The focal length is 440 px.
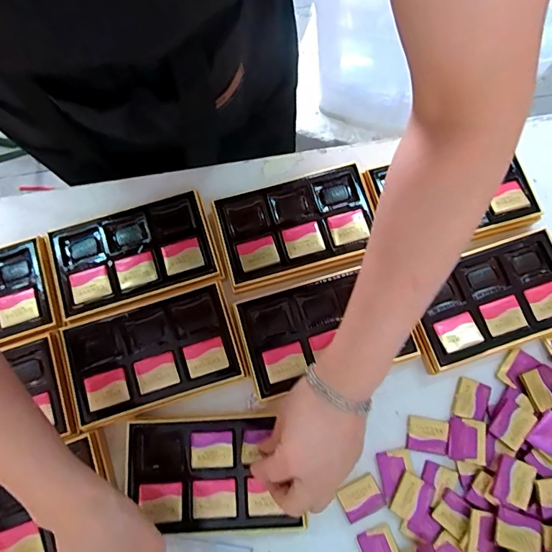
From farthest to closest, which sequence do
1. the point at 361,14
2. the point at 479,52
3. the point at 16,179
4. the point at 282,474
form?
the point at 16,179 → the point at 361,14 → the point at 282,474 → the point at 479,52

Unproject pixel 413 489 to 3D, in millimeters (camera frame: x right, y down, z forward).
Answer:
(131, 204, 417)

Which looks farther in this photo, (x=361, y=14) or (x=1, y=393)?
(x=361, y=14)

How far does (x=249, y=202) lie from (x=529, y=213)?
299 mm

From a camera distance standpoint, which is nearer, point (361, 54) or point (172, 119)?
point (172, 119)

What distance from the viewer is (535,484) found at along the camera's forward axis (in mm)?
405

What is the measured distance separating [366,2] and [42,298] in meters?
0.92

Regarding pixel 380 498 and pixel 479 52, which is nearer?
pixel 479 52

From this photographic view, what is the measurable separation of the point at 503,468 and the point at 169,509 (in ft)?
1.03

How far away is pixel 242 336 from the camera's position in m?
0.44

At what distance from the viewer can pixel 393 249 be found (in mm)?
306

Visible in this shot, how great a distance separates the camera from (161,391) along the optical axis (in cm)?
42.5

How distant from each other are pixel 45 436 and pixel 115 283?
0.18 metres

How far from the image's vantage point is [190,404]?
42.5cm

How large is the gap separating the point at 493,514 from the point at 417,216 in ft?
1.00

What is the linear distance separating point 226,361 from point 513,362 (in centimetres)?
29.4

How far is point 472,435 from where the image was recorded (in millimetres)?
427

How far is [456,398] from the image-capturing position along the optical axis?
44.5cm

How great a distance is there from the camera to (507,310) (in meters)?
0.44

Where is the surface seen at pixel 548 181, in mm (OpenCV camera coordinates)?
(317, -110, 509)

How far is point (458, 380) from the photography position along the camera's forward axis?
1.480ft

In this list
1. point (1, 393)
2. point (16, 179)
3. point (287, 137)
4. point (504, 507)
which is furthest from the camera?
point (16, 179)

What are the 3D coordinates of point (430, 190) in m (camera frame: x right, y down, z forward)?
(0.097, -0.053, 0.274)
